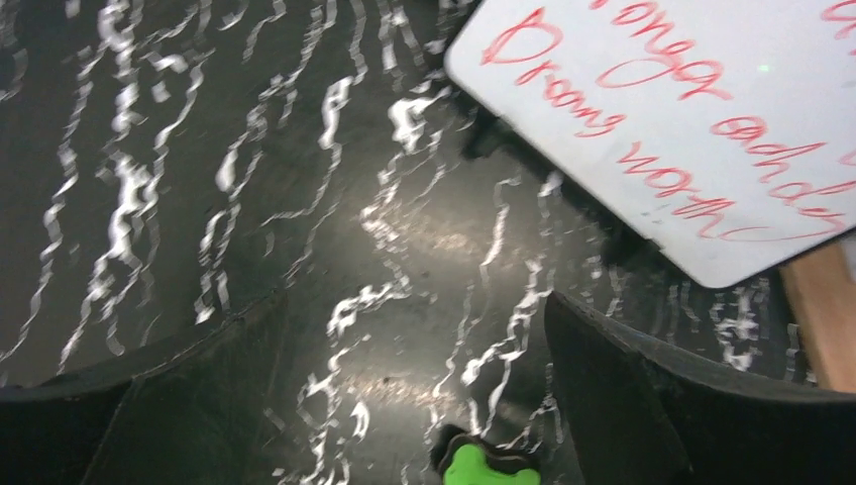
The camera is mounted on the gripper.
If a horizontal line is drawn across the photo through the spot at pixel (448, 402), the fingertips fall above it.
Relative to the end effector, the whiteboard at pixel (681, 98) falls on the right.
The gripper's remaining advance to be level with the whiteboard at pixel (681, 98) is 7 inches.
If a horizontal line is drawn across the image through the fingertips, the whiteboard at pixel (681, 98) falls above it.
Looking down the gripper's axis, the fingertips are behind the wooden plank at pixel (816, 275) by 6 inches.
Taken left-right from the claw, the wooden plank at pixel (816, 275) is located 15 inches right.
